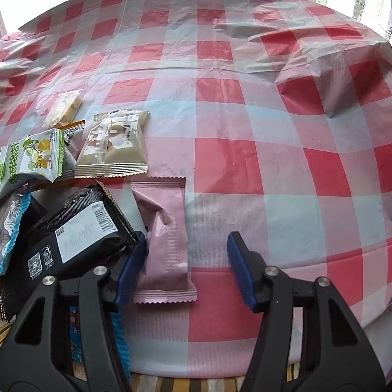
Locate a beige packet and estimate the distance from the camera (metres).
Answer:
[114, 144], 0.140 metres

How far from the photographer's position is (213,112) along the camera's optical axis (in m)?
0.178

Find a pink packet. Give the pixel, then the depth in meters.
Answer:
[167, 241], 0.104 meters

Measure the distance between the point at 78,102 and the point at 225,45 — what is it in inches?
9.60

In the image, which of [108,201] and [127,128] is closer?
[108,201]

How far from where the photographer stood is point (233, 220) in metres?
0.133

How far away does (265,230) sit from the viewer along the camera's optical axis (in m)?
0.131

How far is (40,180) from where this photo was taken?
10.3 centimetres

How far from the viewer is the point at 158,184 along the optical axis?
0.125m

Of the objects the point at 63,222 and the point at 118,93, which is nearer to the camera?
the point at 63,222

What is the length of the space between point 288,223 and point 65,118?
0.246 m

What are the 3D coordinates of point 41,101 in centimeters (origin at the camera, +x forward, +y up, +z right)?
(19.3, 15.1, -25.2)

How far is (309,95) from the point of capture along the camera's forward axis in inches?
7.16

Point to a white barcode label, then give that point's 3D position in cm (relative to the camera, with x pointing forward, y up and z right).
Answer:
(72, 238), at (8.7, -2.5, -6.9)

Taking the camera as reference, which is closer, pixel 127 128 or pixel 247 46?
pixel 127 128

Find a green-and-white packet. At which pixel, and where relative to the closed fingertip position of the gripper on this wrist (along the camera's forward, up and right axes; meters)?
(30,157), offset (-0.033, 0.059, -0.122)

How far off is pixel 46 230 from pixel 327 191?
0.763 feet

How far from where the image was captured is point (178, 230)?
0.108 meters

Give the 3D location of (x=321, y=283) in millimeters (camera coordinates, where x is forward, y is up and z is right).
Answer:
(66, -42, 60)

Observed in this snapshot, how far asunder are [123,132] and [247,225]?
127mm

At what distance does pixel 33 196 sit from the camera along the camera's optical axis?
0.131 m
